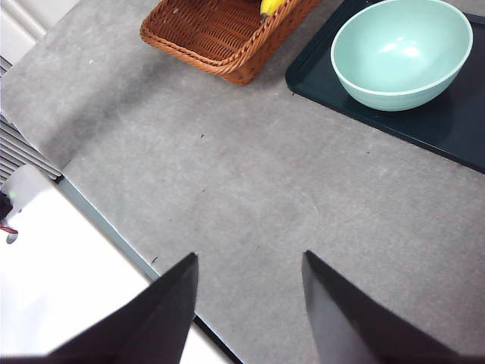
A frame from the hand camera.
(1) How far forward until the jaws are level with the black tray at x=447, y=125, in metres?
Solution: 0.217 metres.
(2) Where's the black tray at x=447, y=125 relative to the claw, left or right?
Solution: Right.
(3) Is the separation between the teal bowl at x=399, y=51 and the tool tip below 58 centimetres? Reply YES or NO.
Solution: YES.
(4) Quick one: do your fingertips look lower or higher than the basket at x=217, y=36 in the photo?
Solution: Lower.
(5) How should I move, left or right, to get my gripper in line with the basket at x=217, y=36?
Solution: Left.
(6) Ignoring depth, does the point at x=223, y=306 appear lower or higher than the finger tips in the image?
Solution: Lower.
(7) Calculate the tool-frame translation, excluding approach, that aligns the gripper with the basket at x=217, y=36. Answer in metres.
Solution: 0.043 metres to the left and 0.088 metres up.
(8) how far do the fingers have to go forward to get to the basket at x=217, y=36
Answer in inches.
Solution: 16.6 inches.
